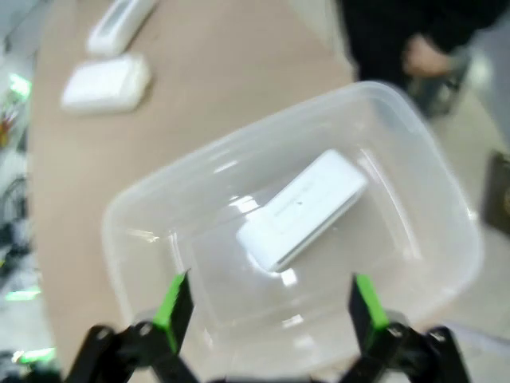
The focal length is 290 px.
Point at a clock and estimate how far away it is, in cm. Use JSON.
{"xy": [302, 209], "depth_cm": 26.4}
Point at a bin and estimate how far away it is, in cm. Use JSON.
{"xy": [143, 232], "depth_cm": 31.4}
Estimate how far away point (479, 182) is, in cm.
109.3
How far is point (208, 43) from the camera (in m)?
0.427
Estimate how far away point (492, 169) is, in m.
1.073
